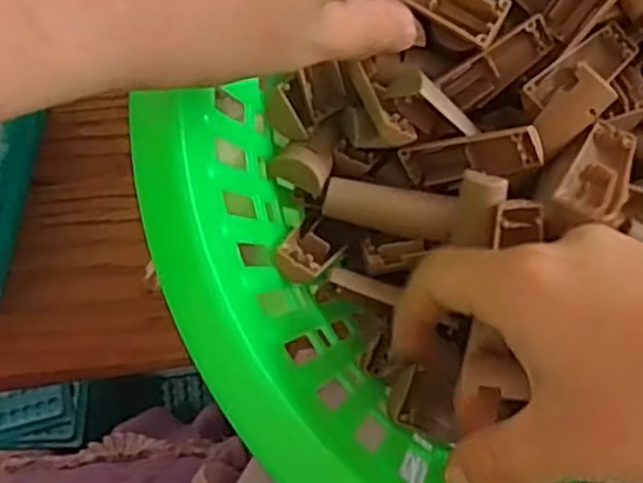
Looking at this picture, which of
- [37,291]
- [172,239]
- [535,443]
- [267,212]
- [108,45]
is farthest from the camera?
[37,291]

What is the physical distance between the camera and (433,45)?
283 millimetres

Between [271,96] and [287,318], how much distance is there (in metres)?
0.083

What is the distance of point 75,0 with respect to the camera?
141 millimetres

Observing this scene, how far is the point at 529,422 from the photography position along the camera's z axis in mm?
204

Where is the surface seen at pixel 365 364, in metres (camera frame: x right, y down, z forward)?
(0.016, 0.043, 0.273)

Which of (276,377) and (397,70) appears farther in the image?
(397,70)

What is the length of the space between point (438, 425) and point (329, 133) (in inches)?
4.46

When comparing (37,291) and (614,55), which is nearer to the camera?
(614,55)

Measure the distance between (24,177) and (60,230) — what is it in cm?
2.7

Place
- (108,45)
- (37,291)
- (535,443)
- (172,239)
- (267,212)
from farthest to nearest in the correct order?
1. (37,291)
2. (267,212)
3. (172,239)
4. (535,443)
5. (108,45)

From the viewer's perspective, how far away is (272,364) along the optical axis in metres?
0.222

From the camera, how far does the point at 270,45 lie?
0.569ft

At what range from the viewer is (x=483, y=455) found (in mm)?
216

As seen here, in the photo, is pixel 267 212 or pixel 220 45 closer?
pixel 220 45

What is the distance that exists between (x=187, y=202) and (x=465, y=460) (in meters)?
0.109

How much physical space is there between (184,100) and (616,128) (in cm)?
15.4

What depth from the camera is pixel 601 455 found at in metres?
0.187

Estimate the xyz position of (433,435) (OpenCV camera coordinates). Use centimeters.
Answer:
(3.8, 6.6, 26.2)

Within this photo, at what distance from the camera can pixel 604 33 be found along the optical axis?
282 mm

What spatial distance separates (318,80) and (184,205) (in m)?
0.094

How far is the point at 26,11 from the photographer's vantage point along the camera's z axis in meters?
0.136

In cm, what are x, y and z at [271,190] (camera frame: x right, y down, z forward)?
(-1.7, -1.8, 27.4)
